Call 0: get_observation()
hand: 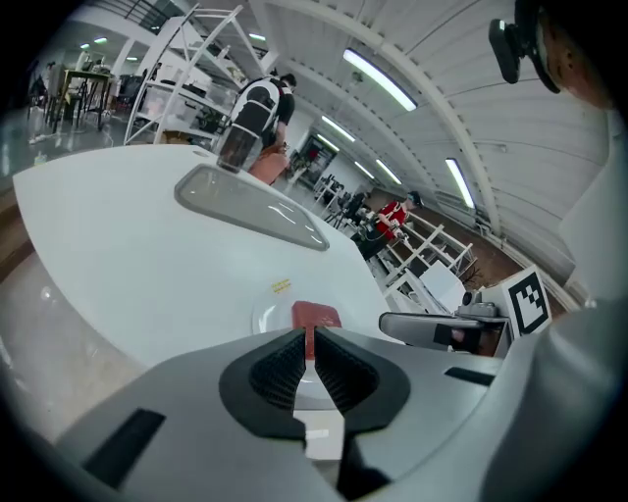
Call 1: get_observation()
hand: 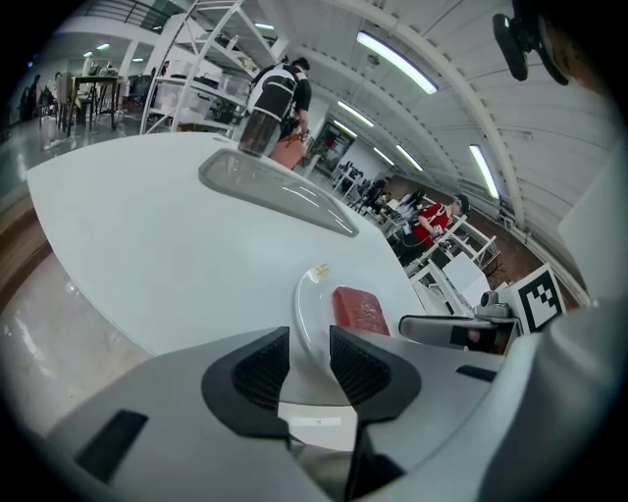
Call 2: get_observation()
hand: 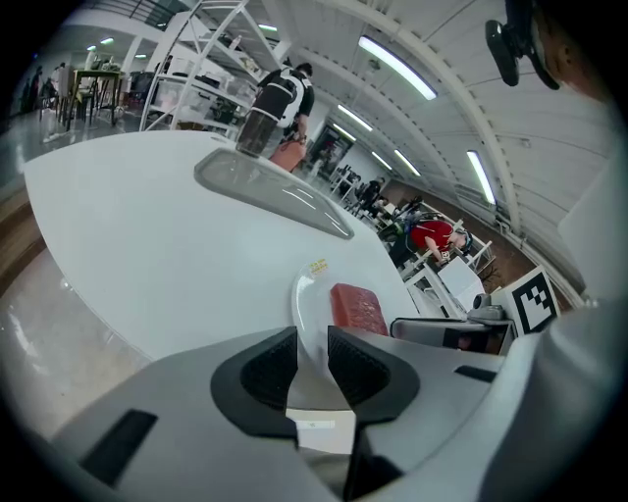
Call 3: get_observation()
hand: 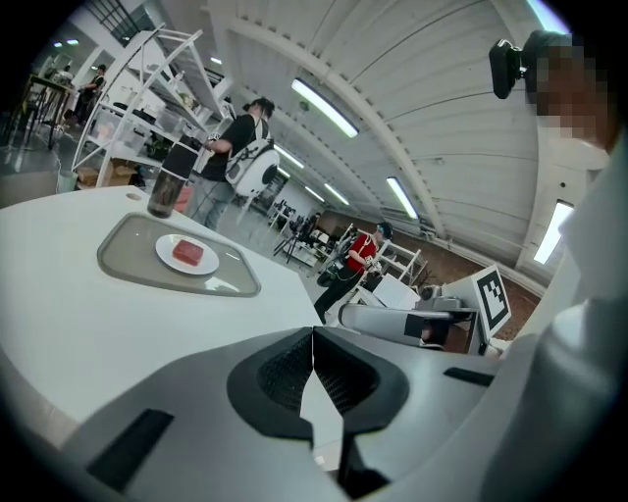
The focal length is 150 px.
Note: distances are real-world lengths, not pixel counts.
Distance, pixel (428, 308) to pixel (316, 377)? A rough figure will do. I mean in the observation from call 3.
About 230 millimeters apart.

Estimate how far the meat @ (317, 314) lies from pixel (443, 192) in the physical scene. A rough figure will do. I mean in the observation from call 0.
It's about 4858 millimeters.

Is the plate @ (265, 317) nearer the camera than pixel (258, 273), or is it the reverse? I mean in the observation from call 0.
The plate @ (265, 317) is the nearer one.

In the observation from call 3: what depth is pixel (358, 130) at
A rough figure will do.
Close to 1784 millimeters.

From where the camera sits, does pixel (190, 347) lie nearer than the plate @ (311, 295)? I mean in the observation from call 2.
Yes.

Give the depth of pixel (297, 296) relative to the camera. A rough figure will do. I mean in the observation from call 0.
About 201 millimeters.

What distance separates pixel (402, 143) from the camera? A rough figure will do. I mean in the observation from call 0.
Roughly 2791 millimeters from the viewpoint.

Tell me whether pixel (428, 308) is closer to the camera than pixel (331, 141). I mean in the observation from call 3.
Yes.

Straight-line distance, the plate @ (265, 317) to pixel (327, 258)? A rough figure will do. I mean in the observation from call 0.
About 239 millimeters.

